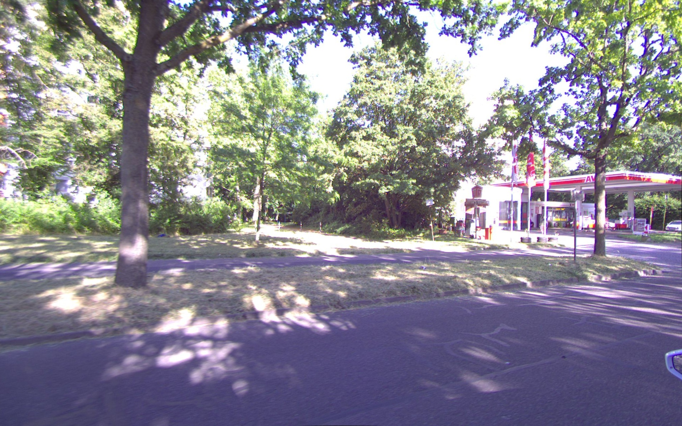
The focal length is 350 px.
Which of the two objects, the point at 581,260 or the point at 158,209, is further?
the point at 158,209

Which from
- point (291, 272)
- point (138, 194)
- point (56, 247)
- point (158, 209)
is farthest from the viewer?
point (158, 209)

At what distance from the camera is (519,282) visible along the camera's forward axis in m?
8.98

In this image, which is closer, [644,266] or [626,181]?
[644,266]

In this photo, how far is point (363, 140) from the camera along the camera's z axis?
72.8 ft

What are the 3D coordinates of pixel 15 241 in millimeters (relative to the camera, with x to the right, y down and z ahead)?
(-12367, 929, 13199)

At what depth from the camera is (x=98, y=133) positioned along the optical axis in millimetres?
18219

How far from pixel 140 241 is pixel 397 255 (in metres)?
9.11

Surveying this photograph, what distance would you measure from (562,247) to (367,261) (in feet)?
42.1

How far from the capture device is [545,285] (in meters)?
8.99

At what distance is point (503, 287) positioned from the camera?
28.2ft

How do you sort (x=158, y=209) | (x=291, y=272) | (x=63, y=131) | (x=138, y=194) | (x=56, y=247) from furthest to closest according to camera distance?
(x=158, y=209) → (x=63, y=131) → (x=56, y=247) → (x=291, y=272) → (x=138, y=194)

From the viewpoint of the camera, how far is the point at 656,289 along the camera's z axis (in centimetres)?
842

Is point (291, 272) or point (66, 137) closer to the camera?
point (291, 272)

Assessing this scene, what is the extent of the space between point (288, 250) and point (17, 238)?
34.4ft

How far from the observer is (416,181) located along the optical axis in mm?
22322

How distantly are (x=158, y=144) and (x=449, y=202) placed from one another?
2306cm

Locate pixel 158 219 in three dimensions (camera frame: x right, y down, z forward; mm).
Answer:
(-11492, 258, 21746)

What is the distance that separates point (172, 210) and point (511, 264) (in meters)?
19.8

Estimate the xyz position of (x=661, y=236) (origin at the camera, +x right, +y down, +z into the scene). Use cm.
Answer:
(2441, 157, 2688)

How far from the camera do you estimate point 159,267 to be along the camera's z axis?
9608mm

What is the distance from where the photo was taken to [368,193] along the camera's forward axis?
29723mm

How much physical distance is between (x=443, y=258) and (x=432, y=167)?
9792 millimetres
